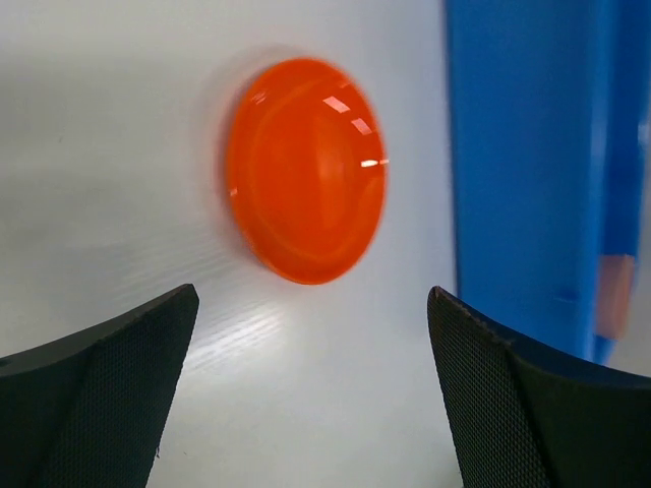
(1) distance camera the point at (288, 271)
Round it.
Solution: 27cm.
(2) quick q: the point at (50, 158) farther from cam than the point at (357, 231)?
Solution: No.
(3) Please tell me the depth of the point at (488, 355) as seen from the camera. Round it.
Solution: 9cm.
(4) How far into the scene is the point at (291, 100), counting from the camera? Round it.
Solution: 26cm.
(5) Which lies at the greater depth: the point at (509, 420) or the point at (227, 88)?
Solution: The point at (227, 88).
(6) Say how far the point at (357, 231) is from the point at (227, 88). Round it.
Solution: 14cm.
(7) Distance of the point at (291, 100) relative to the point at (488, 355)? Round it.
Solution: 22cm.
